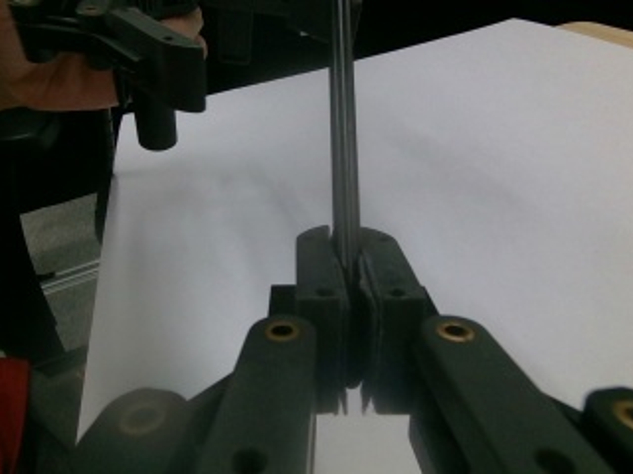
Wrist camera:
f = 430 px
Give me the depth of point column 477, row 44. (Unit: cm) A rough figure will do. 49 cm
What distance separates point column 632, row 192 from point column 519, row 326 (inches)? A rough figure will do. 5 in
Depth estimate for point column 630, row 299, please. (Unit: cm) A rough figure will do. 20 cm
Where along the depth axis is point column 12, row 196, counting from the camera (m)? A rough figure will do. 0.38 m
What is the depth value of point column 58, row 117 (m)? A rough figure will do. 0.36 m
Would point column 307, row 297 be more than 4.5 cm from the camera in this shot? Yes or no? Yes
